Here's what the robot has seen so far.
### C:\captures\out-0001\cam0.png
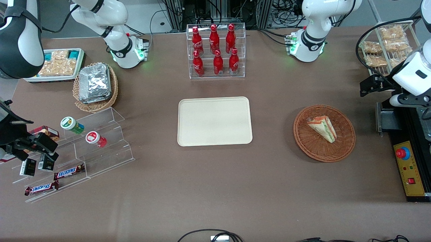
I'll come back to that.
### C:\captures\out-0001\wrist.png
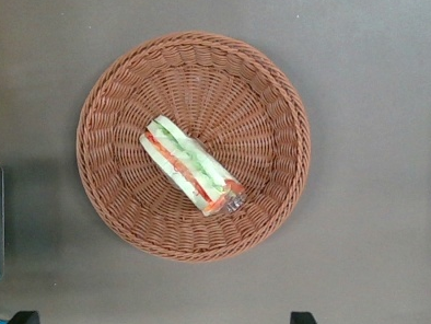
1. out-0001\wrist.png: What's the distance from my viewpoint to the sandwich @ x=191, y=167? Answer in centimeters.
49.7 cm.
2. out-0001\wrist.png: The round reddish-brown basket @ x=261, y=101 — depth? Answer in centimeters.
55.0 cm.
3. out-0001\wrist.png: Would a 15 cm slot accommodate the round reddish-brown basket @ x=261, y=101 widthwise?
No.
